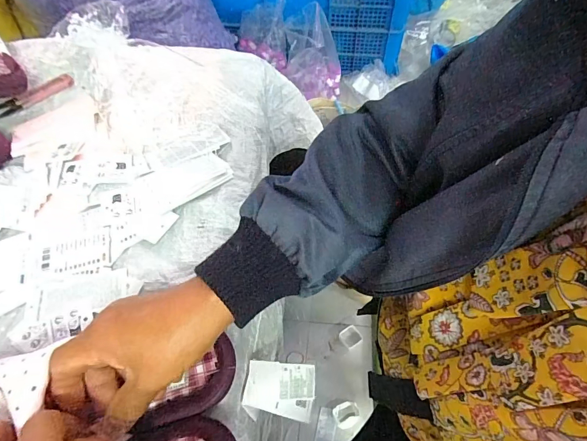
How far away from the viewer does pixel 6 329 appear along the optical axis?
0.373m

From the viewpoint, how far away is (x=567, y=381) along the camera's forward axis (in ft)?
0.520

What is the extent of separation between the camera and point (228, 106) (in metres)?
0.492

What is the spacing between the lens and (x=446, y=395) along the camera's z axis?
24.0cm

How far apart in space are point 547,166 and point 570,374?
0.313 ft

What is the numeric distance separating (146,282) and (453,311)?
0.288m

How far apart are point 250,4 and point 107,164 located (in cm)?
86.0

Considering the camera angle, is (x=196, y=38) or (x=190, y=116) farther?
(x=196, y=38)

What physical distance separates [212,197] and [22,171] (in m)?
0.219

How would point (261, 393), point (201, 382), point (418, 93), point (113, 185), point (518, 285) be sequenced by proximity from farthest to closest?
point (113, 185)
point (261, 393)
point (201, 382)
point (418, 93)
point (518, 285)

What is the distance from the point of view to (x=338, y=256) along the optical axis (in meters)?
0.281

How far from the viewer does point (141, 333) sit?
0.268 m

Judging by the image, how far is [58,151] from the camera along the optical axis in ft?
1.508

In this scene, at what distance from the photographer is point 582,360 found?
0.492ft

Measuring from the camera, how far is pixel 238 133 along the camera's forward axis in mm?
482

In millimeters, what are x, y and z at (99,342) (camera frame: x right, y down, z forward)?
(-132, 84, 271)

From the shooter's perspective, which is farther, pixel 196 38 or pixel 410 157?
pixel 196 38

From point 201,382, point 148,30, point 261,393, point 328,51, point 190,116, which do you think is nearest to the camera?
point 201,382

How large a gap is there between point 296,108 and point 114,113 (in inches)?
11.53

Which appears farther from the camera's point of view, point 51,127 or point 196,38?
point 196,38

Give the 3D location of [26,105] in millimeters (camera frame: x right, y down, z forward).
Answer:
(-340, -147, 520)

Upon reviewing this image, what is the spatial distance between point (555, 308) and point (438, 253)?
7.7 centimetres

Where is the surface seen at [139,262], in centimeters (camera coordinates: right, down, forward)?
(-15.4, 4.3, 39.5)
